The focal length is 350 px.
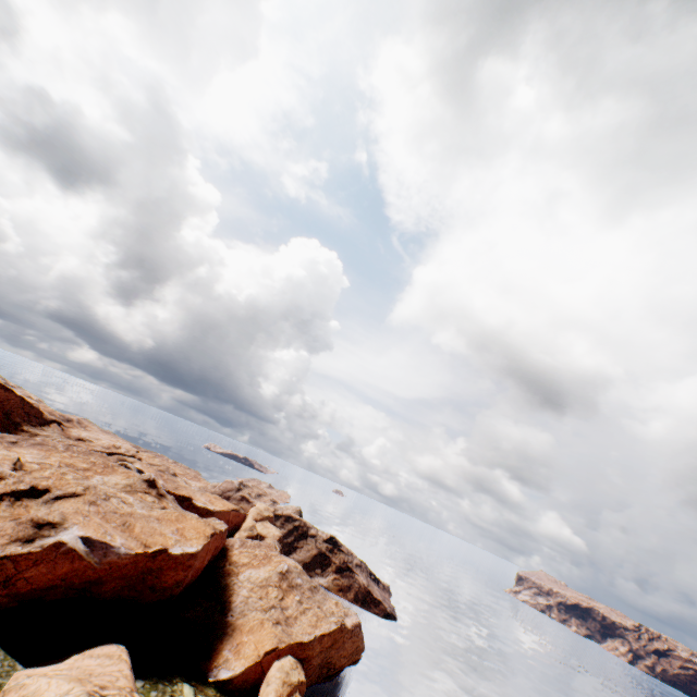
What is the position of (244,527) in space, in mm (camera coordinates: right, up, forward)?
(-21767, -37494, 72938)

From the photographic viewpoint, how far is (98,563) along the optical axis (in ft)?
104

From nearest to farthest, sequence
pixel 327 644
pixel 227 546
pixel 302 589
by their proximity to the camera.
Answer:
pixel 327 644
pixel 302 589
pixel 227 546

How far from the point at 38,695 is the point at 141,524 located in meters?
22.3

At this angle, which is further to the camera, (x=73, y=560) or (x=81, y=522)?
(x=81, y=522)

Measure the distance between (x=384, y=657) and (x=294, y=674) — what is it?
31.1 meters

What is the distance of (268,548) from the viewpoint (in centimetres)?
6250

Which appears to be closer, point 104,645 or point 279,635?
point 104,645

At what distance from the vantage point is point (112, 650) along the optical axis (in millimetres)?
27844

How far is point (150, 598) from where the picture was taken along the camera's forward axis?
39625mm

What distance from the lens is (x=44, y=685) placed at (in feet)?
70.0

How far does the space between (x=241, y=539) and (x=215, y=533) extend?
20.6 meters

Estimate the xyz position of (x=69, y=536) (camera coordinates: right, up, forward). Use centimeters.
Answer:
(-2390, -1607, 2981)

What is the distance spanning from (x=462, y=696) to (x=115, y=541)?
61886 mm

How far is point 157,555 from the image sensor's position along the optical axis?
37.2 meters

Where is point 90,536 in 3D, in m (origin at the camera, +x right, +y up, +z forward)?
(-23.49, -17.13, 31.78)

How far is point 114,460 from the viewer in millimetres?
64750

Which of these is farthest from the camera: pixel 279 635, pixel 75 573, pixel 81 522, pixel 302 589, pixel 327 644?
pixel 302 589

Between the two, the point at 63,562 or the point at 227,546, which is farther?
the point at 227,546

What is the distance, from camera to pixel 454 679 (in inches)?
2474

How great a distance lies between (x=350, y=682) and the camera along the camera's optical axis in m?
48.6

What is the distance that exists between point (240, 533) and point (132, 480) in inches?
993

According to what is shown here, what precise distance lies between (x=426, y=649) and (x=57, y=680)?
70.9 meters
